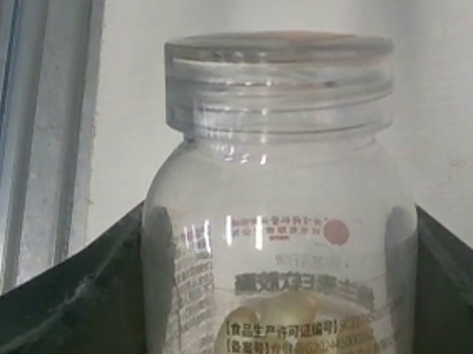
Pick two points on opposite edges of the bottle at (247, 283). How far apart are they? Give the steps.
True size ~ 4.7 cm
Edge pixels: (144, 283), (413, 283)
Size in the image = 413 - 144 = 269 px
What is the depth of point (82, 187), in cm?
34.7
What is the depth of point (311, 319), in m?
0.10
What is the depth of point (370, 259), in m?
0.10
